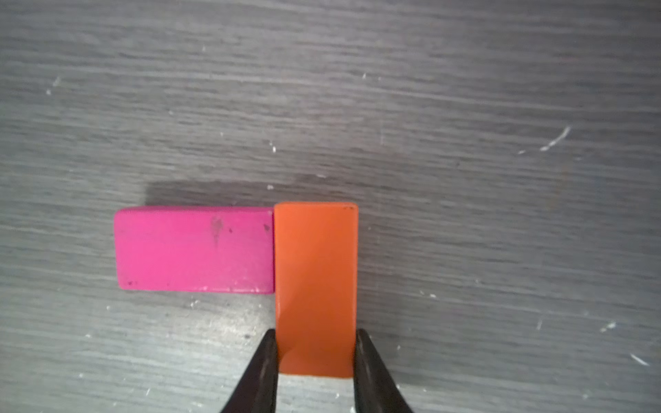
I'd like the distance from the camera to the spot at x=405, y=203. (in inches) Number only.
3.6

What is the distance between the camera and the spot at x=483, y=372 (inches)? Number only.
3.7

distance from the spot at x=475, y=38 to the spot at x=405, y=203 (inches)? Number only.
2.4

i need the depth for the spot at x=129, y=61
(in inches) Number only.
3.7

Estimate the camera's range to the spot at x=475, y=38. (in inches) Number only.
3.3

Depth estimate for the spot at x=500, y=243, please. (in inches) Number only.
3.6

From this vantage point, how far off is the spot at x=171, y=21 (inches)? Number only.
3.6

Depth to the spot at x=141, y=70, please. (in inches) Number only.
3.7

